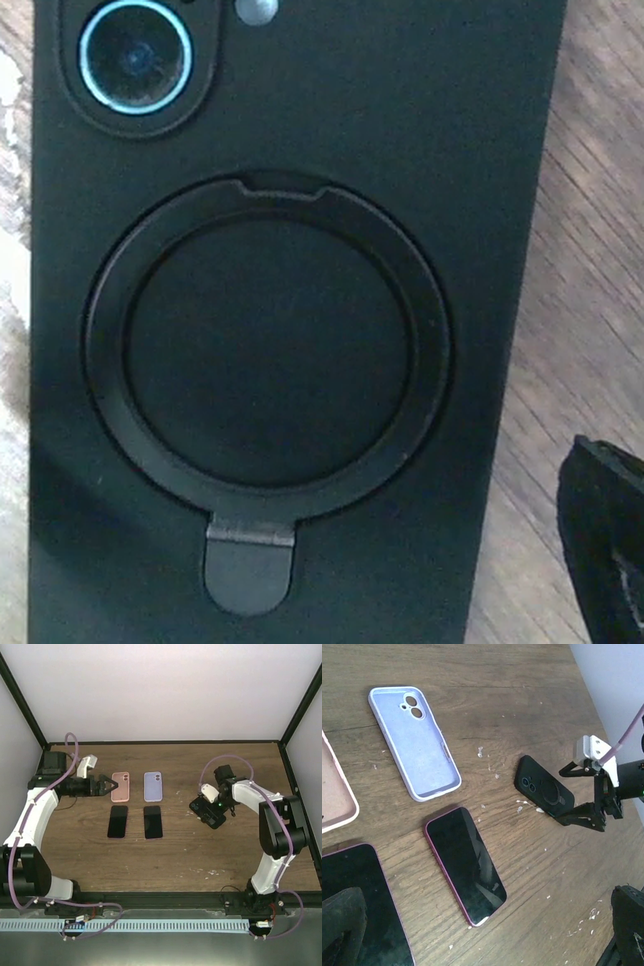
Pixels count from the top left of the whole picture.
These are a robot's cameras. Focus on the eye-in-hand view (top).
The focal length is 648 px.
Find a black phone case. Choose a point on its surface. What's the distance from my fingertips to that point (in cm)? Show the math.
Where the fingertips would meet: at (257, 479), depth ≈ 9.5 cm
Black phone case: at (283, 263), depth ≈ 9.6 cm
Forward = object depth − fingertip depth = 9.6 − 9.5 = 0.1 cm
Right of the fingertips ≈ 0.4 cm
Down from the fingertips ≈ -3.2 cm
Distance = √(forward² + right² + down²) = √(0.1² + 0.4² + (-3.2)²) = 3.2 cm
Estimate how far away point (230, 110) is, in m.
0.093
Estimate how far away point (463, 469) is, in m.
0.101
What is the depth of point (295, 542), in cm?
10.4
